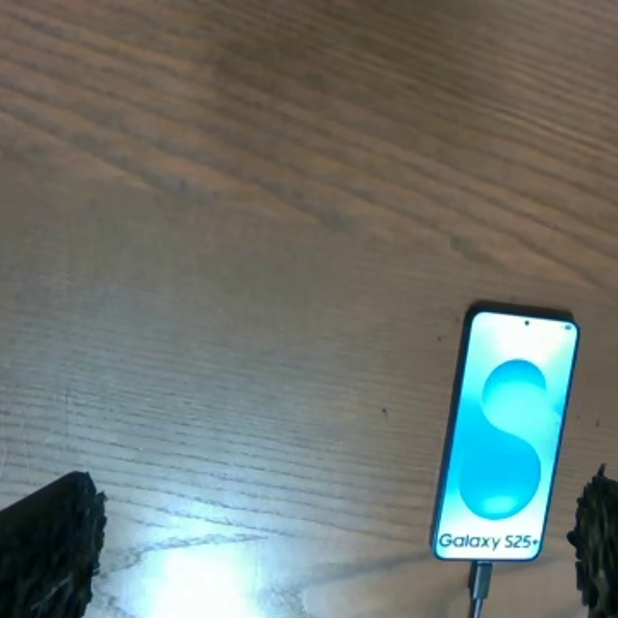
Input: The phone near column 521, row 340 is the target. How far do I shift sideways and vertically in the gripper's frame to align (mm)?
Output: 106 mm right and 92 mm down
